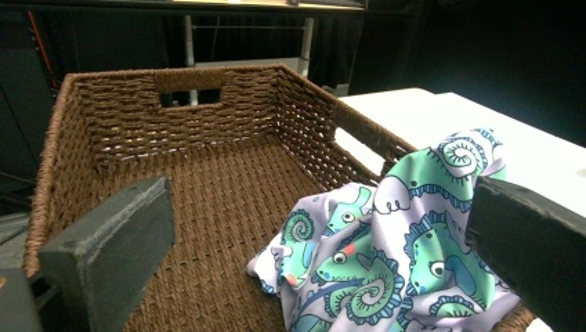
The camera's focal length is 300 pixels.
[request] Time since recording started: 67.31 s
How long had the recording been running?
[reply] 67.31 s
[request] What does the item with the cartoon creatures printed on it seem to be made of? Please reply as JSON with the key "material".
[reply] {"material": "fabric"}
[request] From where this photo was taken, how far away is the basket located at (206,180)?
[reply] approx. 14.7 inches
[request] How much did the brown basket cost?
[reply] I can't tell the basket's price from a photo.
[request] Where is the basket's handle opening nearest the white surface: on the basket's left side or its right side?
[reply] on its right side
